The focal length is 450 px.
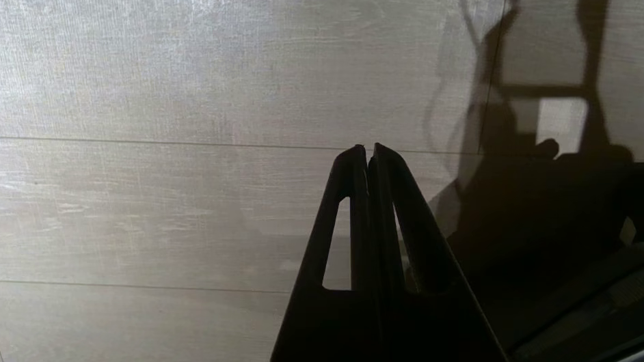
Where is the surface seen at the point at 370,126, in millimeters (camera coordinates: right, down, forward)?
(53, -59, 477)

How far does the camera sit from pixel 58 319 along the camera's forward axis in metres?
0.610

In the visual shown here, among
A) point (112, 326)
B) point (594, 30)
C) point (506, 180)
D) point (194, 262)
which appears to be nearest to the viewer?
point (594, 30)

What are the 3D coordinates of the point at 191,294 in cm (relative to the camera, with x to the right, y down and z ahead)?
(-16.9, 14.6, 58.0)

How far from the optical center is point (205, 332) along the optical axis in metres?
0.609

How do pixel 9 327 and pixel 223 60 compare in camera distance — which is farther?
pixel 9 327

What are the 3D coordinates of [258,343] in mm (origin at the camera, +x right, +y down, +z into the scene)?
(-86, 221, 611)

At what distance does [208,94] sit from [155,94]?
0.056m

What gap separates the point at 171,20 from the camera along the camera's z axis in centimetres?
43.9

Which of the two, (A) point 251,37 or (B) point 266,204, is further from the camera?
(B) point 266,204

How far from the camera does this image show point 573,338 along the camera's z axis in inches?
12.47

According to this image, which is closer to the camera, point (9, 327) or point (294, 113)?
point (294, 113)

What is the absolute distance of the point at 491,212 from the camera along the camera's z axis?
514 mm

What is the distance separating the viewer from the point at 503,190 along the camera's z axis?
19.78 inches

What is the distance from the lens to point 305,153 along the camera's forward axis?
49.2 cm

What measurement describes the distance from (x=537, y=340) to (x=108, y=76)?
1.536 ft

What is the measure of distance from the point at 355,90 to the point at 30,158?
0.374 metres

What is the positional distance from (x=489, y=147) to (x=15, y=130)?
0.522 m

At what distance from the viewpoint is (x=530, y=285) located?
0.555 m

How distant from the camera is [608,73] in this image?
0.445m

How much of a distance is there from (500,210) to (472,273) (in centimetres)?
9.0

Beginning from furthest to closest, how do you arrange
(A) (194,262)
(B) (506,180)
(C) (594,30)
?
(A) (194,262) → (B) (506,180) → (C) (594,30)

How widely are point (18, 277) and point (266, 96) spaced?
41.4cm
